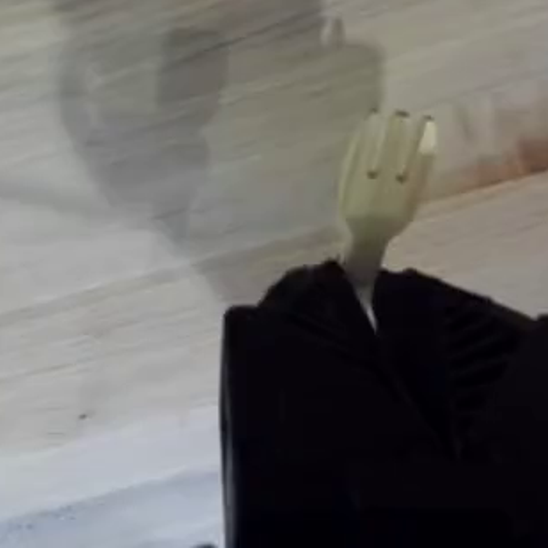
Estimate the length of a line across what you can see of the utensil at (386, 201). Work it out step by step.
True size ≈ 2.5 cm
Endpoints: (337, 186), (416, 210)
Size in the image = √((416 − 337)² + (210 − 186)²) = 83 px
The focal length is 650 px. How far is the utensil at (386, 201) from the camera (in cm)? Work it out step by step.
Distance from the camera = focal length × true size ÷ size in the image = 650 × 2.5 ÷ 83 = 19.6 cm
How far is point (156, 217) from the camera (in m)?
0.281
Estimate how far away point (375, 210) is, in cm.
19.2
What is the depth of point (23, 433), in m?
0.337
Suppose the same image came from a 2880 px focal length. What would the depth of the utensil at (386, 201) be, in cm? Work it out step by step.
Distance from the camera = focal length × true size ÷ size in the image = 2880 × 2.5 ÷ 83 = 86.7 cm
